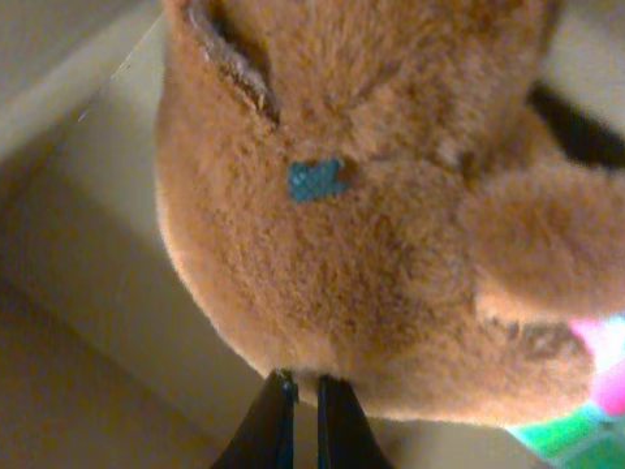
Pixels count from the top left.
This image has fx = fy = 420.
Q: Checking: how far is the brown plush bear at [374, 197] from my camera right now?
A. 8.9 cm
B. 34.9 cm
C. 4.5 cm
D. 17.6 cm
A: A
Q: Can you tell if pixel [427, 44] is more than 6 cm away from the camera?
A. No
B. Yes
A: B
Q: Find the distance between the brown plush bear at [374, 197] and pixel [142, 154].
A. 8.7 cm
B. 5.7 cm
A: A
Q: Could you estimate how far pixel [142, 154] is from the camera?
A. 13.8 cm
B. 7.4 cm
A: A
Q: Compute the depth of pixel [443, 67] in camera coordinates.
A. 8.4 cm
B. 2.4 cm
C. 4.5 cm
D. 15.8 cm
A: A
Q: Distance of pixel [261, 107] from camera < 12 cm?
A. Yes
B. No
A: A
